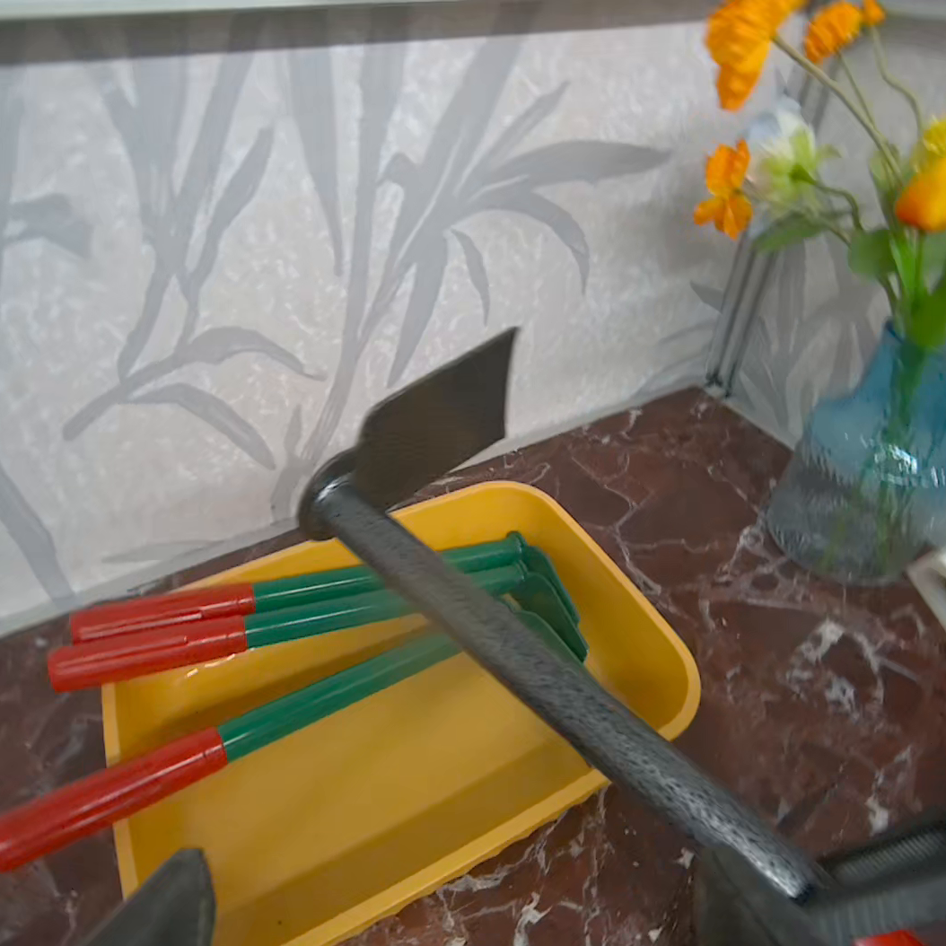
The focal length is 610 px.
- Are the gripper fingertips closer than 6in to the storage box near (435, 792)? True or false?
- False.
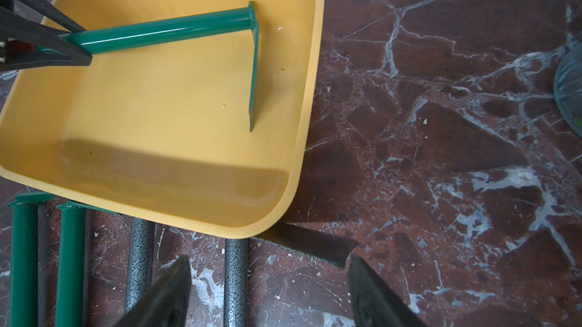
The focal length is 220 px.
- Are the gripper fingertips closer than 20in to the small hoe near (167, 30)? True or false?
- True.
